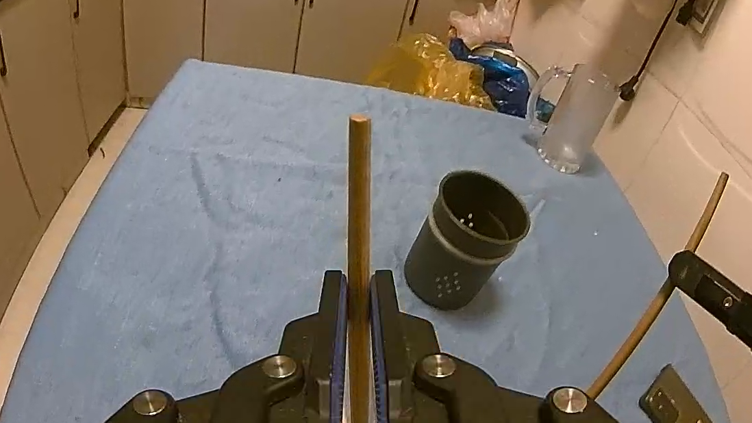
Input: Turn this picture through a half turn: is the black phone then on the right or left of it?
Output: Left.
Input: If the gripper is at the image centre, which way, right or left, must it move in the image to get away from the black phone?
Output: Left.
